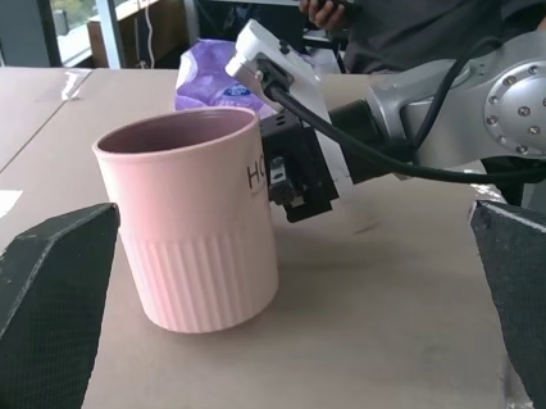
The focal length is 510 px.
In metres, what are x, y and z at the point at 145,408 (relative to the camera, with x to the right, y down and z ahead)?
(-0.057, 0.091, 0.225)

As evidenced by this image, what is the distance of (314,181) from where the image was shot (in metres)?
0.278

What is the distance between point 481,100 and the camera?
26.8 cm

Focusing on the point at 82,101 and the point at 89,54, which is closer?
the point at 82,101

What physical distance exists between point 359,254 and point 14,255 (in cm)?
26.4

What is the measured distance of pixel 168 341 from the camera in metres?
0.256

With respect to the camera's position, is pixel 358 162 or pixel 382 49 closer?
pixel 358 162

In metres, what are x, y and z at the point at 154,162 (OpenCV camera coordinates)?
(-0.049, -0.018, 0.208)

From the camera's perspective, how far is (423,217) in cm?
35.1

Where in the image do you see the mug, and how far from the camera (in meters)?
(192, 221), 0.220 meters

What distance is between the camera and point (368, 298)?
0.286m

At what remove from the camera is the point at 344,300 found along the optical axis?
0.932 ft

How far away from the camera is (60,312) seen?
2.80 inches

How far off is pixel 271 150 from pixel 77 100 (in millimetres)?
326

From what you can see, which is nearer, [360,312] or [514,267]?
[514,267]

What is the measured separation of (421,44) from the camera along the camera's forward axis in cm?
90.0

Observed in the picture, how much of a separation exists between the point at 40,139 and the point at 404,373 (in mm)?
359

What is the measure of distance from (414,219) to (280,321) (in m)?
0.131
